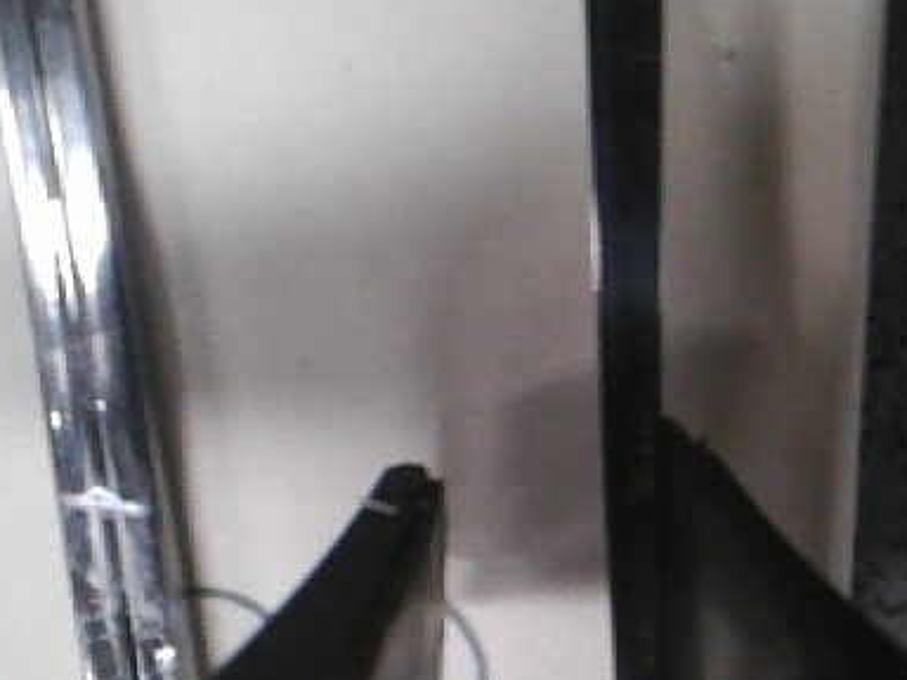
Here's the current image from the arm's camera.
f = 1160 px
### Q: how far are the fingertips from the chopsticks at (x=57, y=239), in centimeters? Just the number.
6.2

